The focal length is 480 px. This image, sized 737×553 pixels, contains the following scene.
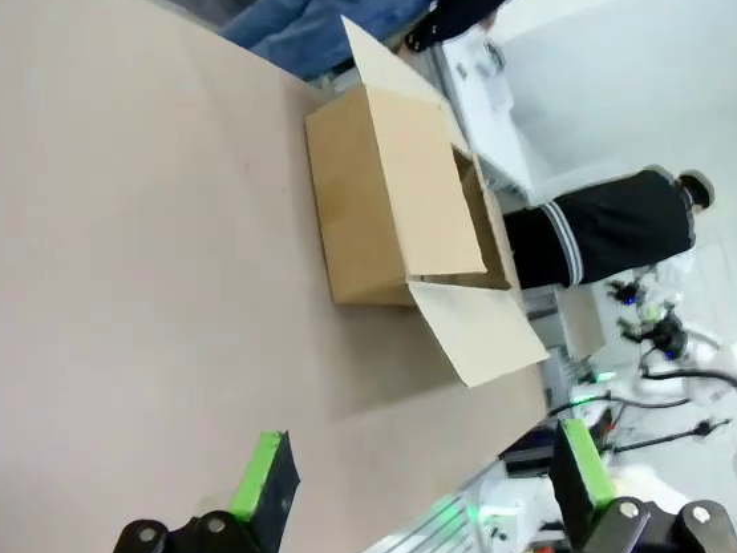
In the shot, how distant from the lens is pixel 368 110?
0.540 meters

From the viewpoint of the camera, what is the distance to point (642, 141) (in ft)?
9.857

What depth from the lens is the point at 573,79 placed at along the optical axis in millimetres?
2209

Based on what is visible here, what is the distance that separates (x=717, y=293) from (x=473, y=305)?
302.9 cm

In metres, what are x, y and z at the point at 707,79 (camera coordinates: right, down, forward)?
(2.027, -1.213, 2.225)

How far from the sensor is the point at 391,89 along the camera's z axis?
623mm

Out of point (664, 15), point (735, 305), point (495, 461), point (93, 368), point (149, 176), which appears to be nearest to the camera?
point (93, 368)

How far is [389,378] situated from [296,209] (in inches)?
9.51

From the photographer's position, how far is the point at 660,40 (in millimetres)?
1865

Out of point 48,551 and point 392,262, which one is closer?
point 48,551

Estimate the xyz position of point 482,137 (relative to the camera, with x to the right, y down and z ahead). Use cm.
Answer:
(33.3, -40.9, 135.0)

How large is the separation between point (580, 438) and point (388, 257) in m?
0.401

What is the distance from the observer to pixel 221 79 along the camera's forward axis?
496mm

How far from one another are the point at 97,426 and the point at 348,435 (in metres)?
0.287

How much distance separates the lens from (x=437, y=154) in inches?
23.59

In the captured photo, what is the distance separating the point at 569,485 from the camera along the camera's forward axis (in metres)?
0.114

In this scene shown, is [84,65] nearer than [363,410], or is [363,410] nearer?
[84,65]

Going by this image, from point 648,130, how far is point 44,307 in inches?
140.40

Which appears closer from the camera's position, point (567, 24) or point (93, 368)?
point (93, 368)

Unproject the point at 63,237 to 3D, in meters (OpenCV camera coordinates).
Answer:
(-0.229, -0.030, 0.311)

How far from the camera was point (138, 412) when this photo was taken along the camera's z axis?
328mm

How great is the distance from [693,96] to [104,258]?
3.282 m

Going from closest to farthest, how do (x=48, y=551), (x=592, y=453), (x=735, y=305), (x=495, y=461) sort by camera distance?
(x=592, y=453), (x=48, y=551), (x=495, y=461), (x=735, y=305)
